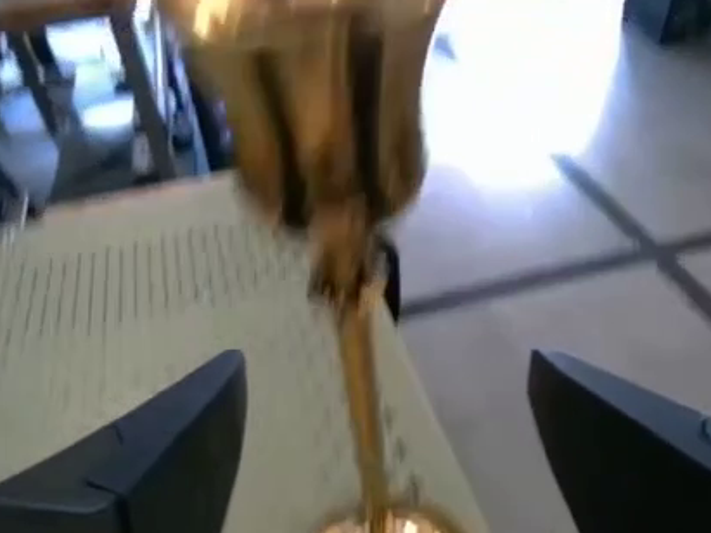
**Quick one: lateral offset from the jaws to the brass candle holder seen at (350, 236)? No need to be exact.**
Approximately 1 centimeter to the left.

